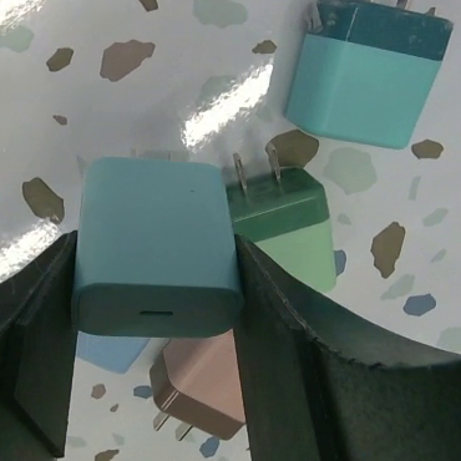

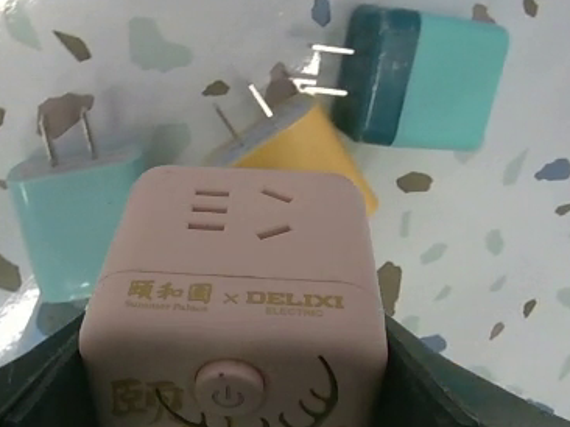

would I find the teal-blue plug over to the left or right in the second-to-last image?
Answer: left
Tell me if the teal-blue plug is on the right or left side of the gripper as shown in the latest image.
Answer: right
